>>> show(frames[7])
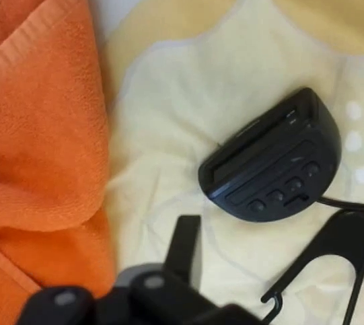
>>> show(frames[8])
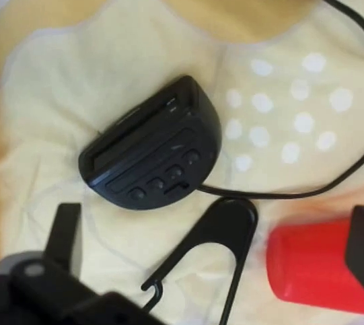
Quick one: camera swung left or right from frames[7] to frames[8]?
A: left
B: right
B

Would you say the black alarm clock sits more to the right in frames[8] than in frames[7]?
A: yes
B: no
B

